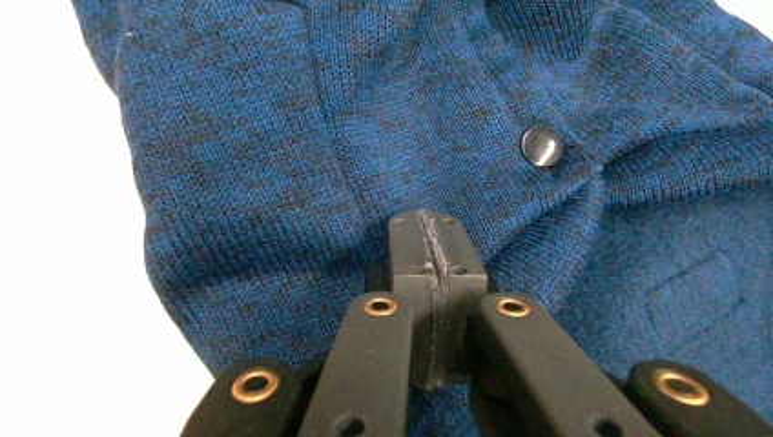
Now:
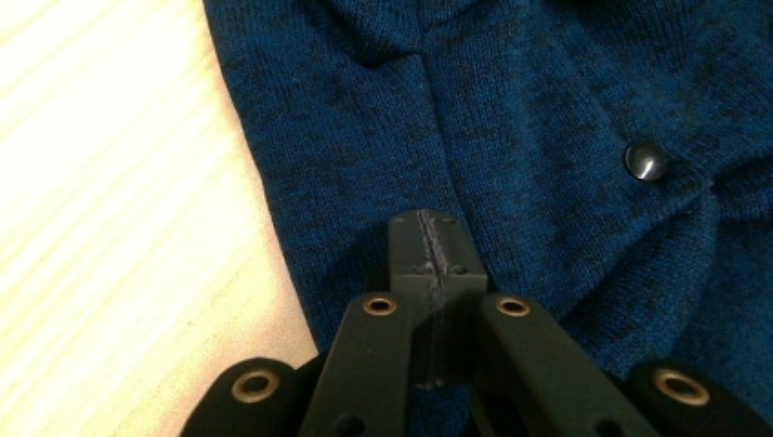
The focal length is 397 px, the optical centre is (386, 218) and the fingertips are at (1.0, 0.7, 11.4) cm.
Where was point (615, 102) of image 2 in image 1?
[511, 87]
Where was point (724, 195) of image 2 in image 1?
[614, 180]
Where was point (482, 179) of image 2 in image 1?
[370, 160]
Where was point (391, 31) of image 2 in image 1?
out of view
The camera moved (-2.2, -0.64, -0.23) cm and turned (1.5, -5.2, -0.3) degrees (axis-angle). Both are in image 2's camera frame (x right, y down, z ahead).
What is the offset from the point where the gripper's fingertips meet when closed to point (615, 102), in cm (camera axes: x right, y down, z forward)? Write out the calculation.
Same point in image 1: (511, 87)
Lens distortion: small
With the camera's turn undone = (511, 87) rotated by (-1.5, 5.2, 0.3) degrees = (551, 95)
Disparity in x = 551 - 615 = -64 px
Pixels from centre = 551 - 386 = 165 px
Depth = (focal length * move right - pixels from centre * move ahead) / disparity = (397 * (-2.2) - 165 * (-0.23)) / (-64) = (-873.4 - (-37.95)) / (-64) = -835.45 / (-64) = 13.1 cm
Right of the camera = (x - centre x) * depth / focal length = (615 - 386) * 13.1 / 397 = 7.6 cm
Down from the camera = (y - centre y) * depth / focal length = (102 - 218) * 13.1 / 397 = -3.8 cm
Offset = (right, down, depth) - fingertips = (7.6, -3.8, 13.1) - (1.0, 0.7, 11.4) = (6.6, -4.5, 1.7) cm
Is that point where the fingertips would close? no
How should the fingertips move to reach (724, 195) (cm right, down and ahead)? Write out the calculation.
Same point in image 1: (614, 180)
Lens distortion: small
With the camera's turn undone = (614, 180) rotated by (-1.5, 5.2, 0.3) degrees = (664, 190)
Disparity in x = 664 - 724 = -60 px
Pixels from centre = 664 - 386 = 278 px
Depth = (focal length * move right - pixels from centre * move ahead) / disparity = (397 * (-2.2) - 278 * (-0.23)) / (-60) = (-873.4 - (-63.94)) / (-60) = -809.46 / (-60) = 13.5 cm
Right of the camera = (x - centre x) * depth / focal length = (724 - 386) * 13.5 / 397 = 11.5 cm
Down from the camera = (y - centre y) * depth / focal length = (195 - 218) * 13.5 / 397 = -0.8 cm
Offset = (right, down, depth) - fingertips = (11.5, -0.8, 13.5) - (1.0, 0.7, 11.4) = (10.5, -1.5, 2.1) cm
Is that point where the fingertips would close? no
